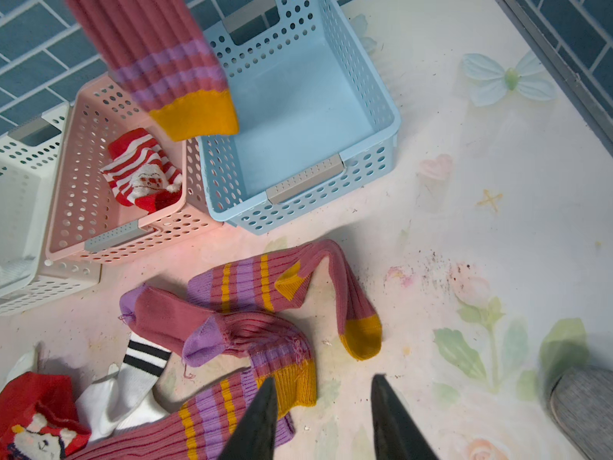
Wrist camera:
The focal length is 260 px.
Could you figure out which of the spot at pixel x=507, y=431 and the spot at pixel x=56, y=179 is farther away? The spot at pixel x=56, y=179
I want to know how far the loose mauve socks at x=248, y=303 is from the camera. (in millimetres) 318 millimetres
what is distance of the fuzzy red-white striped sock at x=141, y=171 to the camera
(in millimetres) 371 millimetres
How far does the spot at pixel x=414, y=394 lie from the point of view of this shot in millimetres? 239 millimetres
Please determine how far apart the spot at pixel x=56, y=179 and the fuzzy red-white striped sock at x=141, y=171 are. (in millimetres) 131 millimetres
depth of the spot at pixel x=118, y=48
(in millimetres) 215 millimetres
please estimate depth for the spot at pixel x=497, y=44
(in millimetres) 341 millimetres
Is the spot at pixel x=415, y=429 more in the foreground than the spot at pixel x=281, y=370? Yes
